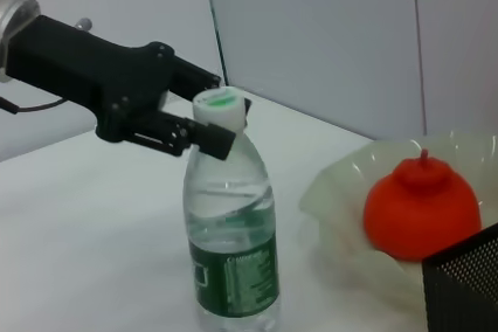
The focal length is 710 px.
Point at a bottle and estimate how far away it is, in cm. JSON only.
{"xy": [228, 200], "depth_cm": 47.0}
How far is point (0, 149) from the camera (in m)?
0.927
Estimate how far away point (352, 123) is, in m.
0.800
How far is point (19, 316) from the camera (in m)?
0.582
